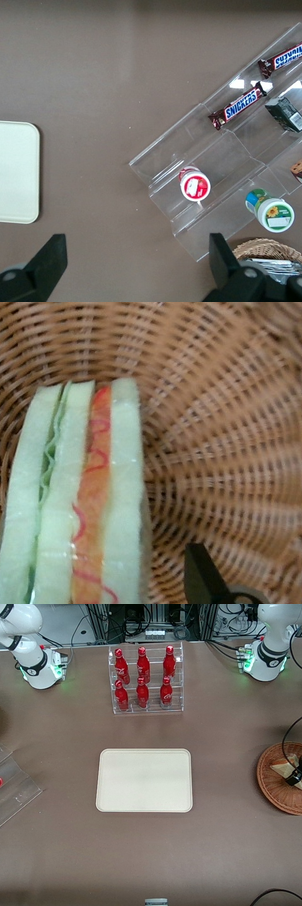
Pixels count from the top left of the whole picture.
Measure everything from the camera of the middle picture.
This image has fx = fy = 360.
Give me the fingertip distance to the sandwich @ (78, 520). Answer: About 46 mm.
